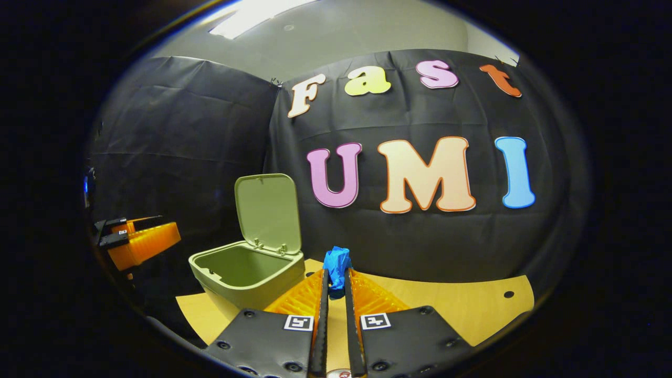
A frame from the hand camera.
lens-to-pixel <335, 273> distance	5 inches
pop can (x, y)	not in view
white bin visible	no
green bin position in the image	<247, 270>
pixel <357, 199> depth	28 inches
